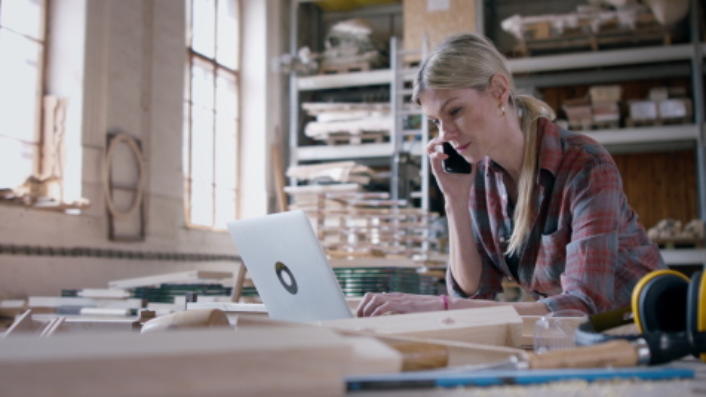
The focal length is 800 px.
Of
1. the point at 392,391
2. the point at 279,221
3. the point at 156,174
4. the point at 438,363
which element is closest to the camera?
the point at 392,391

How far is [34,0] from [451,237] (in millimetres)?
5748

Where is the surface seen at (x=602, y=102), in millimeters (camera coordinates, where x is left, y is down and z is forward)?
(-2923, -1119, 9294)

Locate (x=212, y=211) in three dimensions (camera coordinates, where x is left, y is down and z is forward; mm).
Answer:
(1715, 154, 9758)

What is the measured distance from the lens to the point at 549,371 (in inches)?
42.5

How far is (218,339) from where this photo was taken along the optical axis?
0.83 meters

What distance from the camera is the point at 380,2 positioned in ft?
37.1

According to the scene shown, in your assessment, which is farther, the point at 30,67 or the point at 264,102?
the point at 264,102

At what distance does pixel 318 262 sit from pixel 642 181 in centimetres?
879

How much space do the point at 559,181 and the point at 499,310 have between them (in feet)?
3.35

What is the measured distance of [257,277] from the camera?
2.53 metres

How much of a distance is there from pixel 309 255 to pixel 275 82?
8.59m

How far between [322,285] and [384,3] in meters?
9.67

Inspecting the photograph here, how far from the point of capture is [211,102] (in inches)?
388

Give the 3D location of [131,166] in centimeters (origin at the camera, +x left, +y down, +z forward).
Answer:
(217, -31, 779)

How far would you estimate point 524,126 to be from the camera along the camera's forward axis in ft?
8.97

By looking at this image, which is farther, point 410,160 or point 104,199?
point 410,160

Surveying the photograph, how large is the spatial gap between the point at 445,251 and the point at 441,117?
6.40 meters

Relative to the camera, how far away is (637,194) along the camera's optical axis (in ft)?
33.4

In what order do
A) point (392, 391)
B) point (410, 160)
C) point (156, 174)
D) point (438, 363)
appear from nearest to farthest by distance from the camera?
point (392, 391), point (438, 363), point (156, 174), point (410, 160)

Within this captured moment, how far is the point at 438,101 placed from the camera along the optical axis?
2696mm

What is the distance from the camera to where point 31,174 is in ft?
22.9
